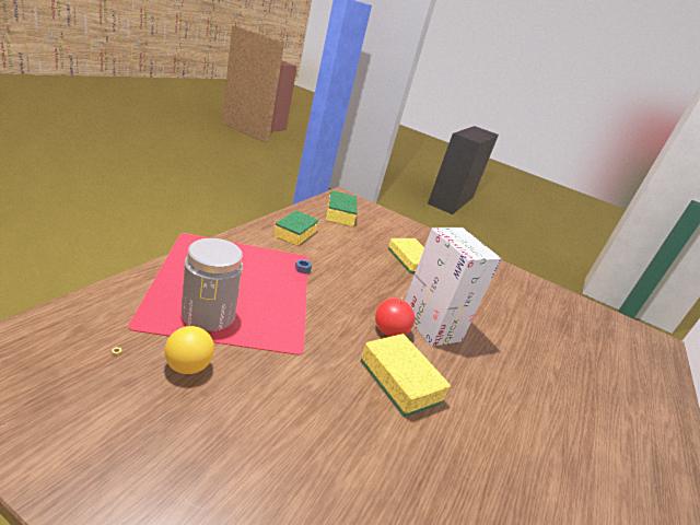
Question: How much farther from the viewer is the spot at (347, 223) than the ball near (189, 350)?
A: 239.1 cm B: 142.0 cm C: 50.1 cm D: 84.3 cm
Answer: C

Question: From the viewpoint of this shot, is the sponge near (407, 253) under 40 cm away?
A: Yes B: No
Answer: B

Question: Is the spot at (252, 498) out past 26 cm from the camera?
A: No B: Yes
Answer: B

Question: Which one is closer to the lens, the spot at (357, 282) or the spot at (290, 197), in this image?
A: the spot at (290, 197) B: the spot at (357, 282)
Answer: B

